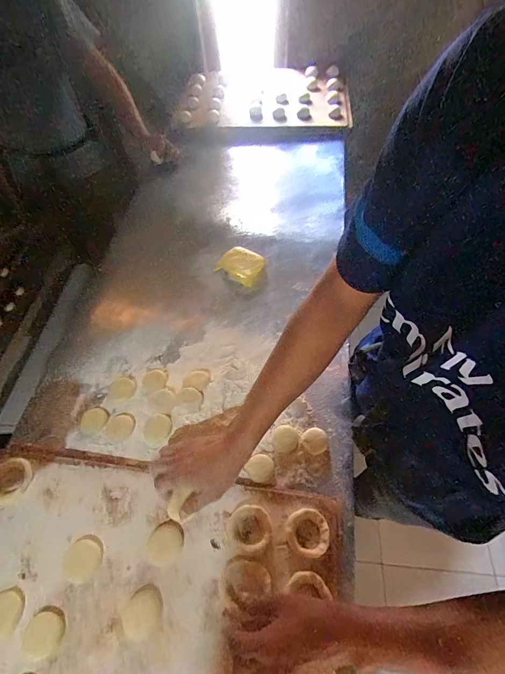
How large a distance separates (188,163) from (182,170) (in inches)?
1.12

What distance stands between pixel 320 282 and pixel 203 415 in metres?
0.327

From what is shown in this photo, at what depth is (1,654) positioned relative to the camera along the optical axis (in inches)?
17.09

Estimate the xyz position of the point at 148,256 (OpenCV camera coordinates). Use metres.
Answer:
(-0.270, -0.208, 0.848)

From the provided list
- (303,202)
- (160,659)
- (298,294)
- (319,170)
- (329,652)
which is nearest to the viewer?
(329,652)

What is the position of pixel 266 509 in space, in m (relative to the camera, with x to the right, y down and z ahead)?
(0.022, 0.272, 0.516)

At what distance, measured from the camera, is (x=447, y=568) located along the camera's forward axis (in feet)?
3.813

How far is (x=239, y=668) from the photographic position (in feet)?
1.255

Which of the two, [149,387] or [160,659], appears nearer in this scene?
[160,659]

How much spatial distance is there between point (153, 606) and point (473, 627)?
0.392 m

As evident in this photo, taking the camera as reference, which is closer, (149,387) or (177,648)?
(177,648)

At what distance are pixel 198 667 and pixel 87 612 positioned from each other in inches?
6.62

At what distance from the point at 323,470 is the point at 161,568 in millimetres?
289

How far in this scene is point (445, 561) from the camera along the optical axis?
3.861 ft

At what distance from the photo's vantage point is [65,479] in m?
0.548

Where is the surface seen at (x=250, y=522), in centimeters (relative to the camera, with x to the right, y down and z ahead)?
(-0.3, 28.6, 50.7)

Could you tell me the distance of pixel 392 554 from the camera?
122.3 cm

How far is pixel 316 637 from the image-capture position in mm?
380

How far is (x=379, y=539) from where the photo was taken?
1.262m

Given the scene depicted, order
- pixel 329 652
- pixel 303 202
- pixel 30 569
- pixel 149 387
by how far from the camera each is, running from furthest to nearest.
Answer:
pixel 303 202 > pixel 149 387 > pixel 30 569 > pixel 329 652

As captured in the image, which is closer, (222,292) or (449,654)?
(449,654)

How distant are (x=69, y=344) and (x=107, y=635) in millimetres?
514

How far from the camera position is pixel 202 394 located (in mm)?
631
